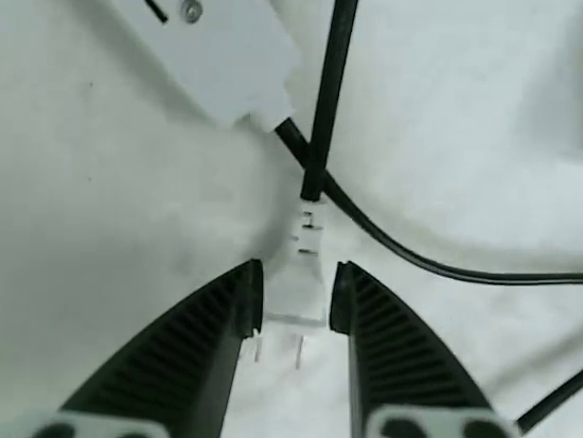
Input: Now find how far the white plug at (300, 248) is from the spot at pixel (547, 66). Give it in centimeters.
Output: 8.3 centimeters.
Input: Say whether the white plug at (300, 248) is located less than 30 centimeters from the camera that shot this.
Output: Yes.
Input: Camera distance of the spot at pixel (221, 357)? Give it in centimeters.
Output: 9.9 centimeters.
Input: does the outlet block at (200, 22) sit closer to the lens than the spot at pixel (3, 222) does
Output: Yes.
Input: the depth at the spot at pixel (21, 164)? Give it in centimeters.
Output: 13.6 centimeters.
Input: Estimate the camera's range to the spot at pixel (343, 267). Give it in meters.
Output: 0.125 meters.
